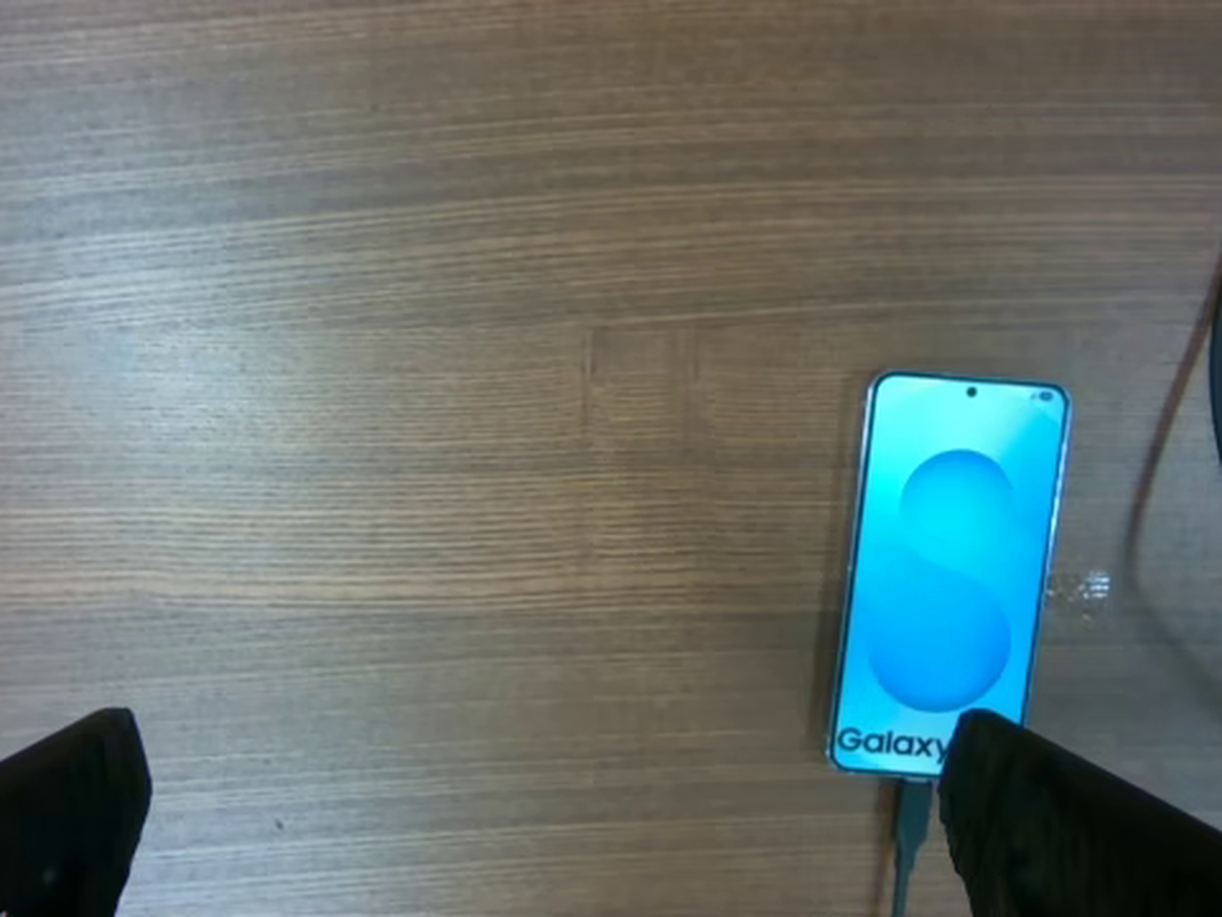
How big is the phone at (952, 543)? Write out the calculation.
Physical size: about 14.3 cm
Edges: (925, 774), (972, 380)
Size in pixels = sqrt((972 - 925)^2 + (774 - 380)^2) = 397 px
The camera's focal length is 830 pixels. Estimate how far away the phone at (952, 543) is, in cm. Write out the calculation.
Depth = focal length * physical size / size in pixels = 830 * 14.3 / 397 = 29.9 cm
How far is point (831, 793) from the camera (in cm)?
30.8
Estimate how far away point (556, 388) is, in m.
0.292
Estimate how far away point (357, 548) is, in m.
0.297
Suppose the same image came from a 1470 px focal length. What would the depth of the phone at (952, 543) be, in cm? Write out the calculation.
Depth = focal length * physical size / size in pixels = 1470 * 14.3 / 397 = 52.9 cm
